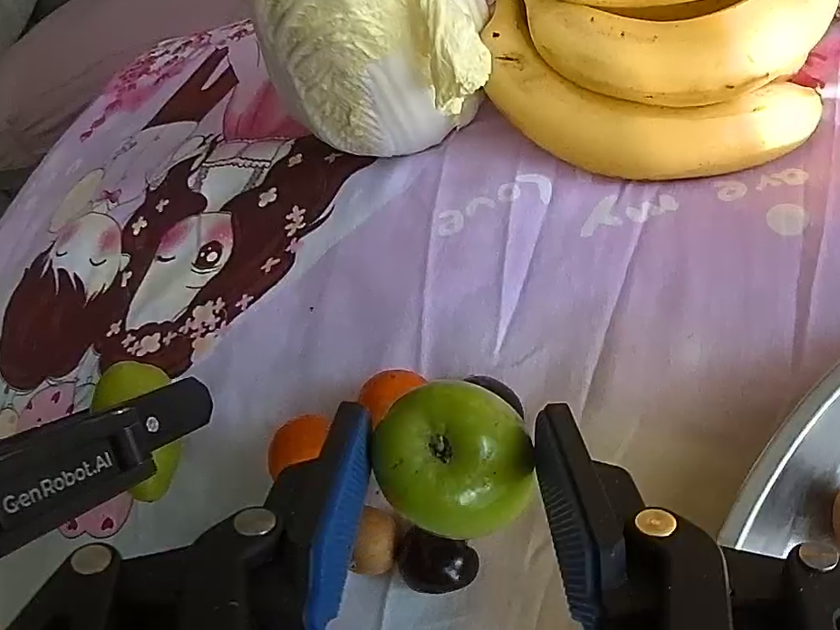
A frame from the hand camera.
Q: Is the green apple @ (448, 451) less wide than 3 inches?
A: yep
Q: Is the green apple located up or down from the dark cherry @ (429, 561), as seen in the picture?
A: up
Q: Judging by depth from the camera, is the green apple closer or farther than the dark cherry?
A: closer
